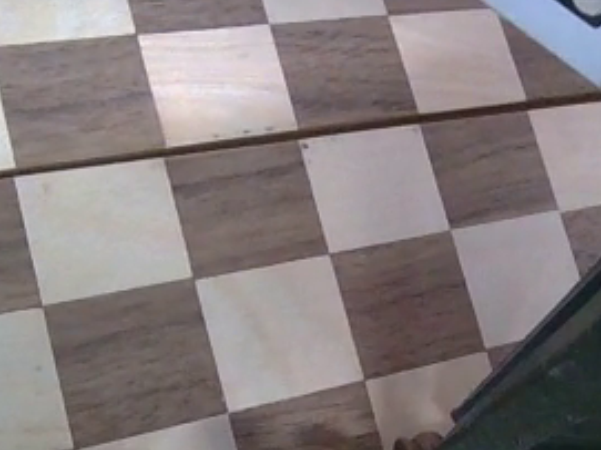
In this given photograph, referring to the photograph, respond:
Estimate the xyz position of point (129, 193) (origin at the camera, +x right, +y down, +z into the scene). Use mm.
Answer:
(-36, -6, 195)

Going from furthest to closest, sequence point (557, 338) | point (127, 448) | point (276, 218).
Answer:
point (276, 218)
point (127, 448)
point (557, 338)

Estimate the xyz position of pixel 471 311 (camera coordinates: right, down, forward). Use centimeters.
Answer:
(4.0, 2.0, 20.1)

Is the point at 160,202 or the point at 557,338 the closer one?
the point at 557,338

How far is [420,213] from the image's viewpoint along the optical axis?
0.679ft

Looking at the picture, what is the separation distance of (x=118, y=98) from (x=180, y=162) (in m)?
0.020

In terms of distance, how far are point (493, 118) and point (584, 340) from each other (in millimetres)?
117

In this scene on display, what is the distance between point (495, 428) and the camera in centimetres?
14.2

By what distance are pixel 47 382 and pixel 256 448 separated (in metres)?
0.043

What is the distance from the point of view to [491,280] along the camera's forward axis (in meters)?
0.205

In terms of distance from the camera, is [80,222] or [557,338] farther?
[80,222]

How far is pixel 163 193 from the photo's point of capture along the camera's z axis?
196 millimetres

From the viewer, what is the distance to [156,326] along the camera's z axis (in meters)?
0.186

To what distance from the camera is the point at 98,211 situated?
0.192m

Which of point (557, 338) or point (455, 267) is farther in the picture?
point (455, 267)

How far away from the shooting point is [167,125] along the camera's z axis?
20.2 centimetres

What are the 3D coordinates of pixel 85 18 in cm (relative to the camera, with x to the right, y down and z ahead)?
(-4.7, -4.5, 20.8)

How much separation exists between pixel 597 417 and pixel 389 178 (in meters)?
0.101

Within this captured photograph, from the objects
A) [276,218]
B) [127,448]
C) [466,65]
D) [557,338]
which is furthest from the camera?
[466,65]

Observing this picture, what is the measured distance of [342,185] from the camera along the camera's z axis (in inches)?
8.10

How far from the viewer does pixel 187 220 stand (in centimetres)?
19.6

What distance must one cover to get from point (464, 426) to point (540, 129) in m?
0.099

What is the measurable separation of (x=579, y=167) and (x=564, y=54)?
0.122m
